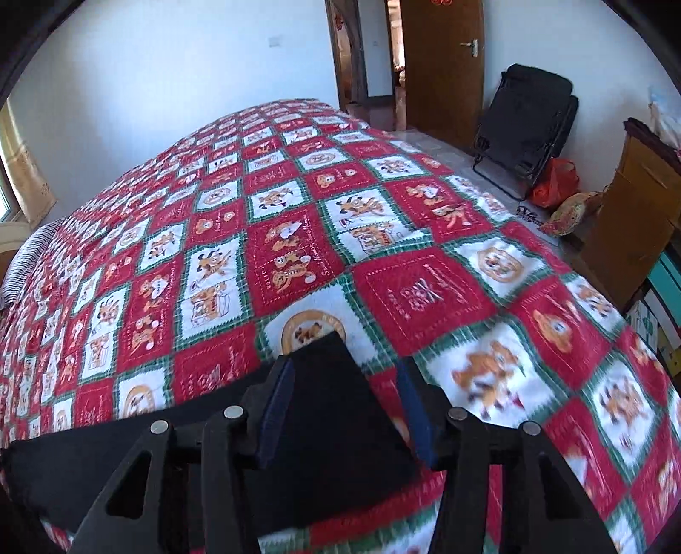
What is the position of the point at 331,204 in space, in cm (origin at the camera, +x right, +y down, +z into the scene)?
(-1.5, -11.5, 32.8)

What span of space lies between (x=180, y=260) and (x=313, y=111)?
2.274 feet

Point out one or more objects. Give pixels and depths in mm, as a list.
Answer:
- bedspread (490,375): 148 mm
- pants (332,409): 157 mm

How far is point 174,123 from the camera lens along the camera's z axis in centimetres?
139.3

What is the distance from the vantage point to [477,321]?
0.183 m

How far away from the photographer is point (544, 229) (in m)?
1.103

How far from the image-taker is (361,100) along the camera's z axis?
9.936ft

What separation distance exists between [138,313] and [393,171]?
1.378ft

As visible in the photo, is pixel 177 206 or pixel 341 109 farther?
pixel 341 109

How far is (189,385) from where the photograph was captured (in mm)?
195

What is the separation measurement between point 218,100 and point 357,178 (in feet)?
6.403

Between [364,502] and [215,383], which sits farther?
[215,383]

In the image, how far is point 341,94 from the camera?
1776 millimetres

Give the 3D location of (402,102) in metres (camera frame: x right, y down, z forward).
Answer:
(0.895, -2.885, 3.111)

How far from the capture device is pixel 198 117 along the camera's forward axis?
1457 millimetres

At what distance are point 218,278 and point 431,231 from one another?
0.796 ft

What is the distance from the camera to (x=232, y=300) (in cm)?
25.2

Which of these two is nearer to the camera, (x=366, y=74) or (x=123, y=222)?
(x=123, y=222)
